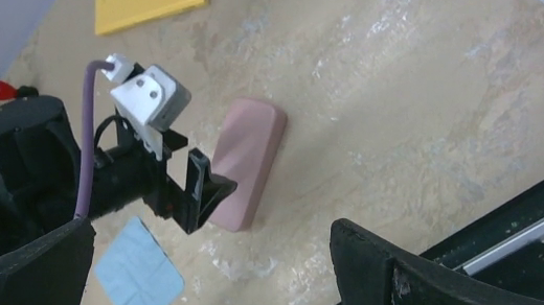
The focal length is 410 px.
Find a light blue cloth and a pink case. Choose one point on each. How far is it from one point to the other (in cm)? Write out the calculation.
Light blue cloth: at (142, 282), depth ≈ 61.8 cm
Pink case: at (254, 123), depth ≈ 50.2 cm
Difference across the image ≈ 27.1 cm
Depth difference = 61.8 - 50.2 = 11.6 cm
Total distance = √(difference across the image² + depth difference²) = √(27.1² + 11.6²) = 29.5 cm
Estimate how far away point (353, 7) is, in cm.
46.5
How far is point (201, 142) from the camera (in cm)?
56.9
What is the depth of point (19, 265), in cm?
10.2
